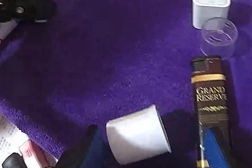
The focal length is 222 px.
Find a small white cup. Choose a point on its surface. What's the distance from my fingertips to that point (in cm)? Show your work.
Where the fingertips would meet: at (156, 136), depth ≈ 12.9 cm
Small white cup: at (139, 139), depth ≈ 11.8 cm
Forward = object depth - fingertip depth = 11.8 - 12.9 = -1.1 cm
Right of the fingertips ≈ -0.9 cm
Down from the fingertips ≈ -0.1 cm
Total distance = sqrt(forward^2 + right^2 + down^2) = sqrt((-1.1)^2 + (-0.9)^2 + (-0.1)^2) = 1.4 cm
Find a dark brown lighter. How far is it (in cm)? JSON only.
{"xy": [211, 103], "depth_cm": 13.6}
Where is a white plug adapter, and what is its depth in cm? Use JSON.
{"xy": [211, 2], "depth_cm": 15.1}
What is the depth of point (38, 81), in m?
0.178
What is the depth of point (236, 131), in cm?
13.5
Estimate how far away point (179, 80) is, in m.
0.159
